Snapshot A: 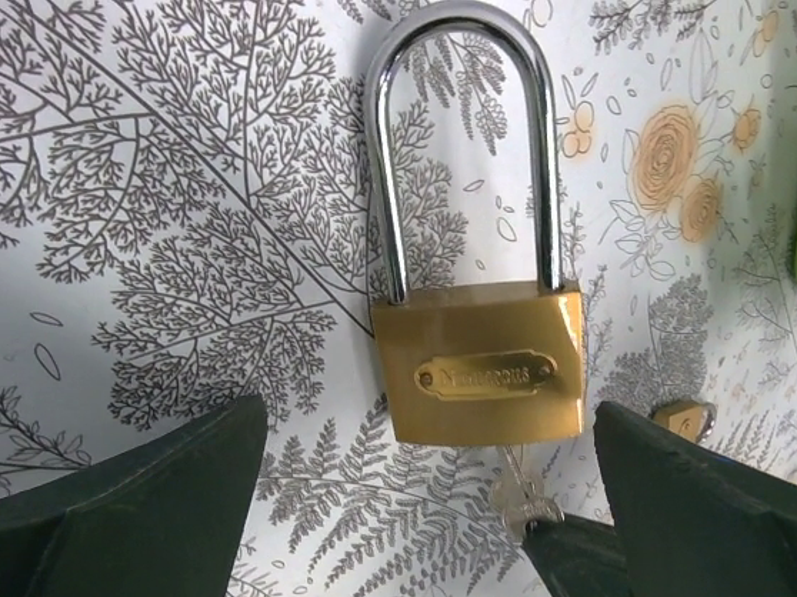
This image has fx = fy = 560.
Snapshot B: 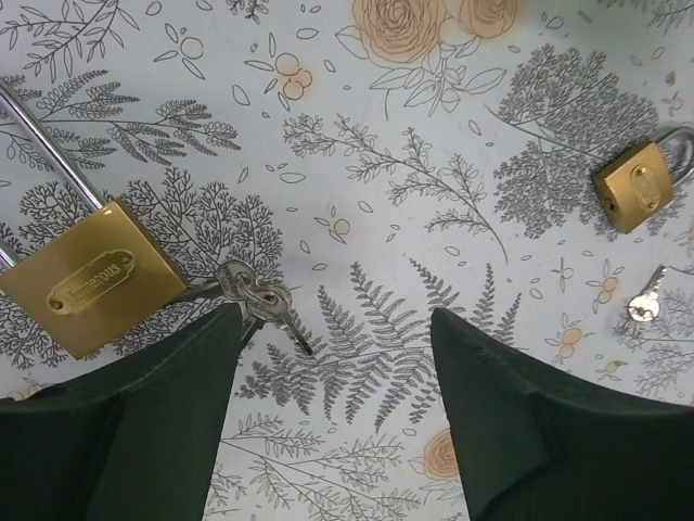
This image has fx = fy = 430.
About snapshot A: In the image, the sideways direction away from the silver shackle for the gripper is left.
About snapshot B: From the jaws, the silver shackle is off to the left as seen in the photo.
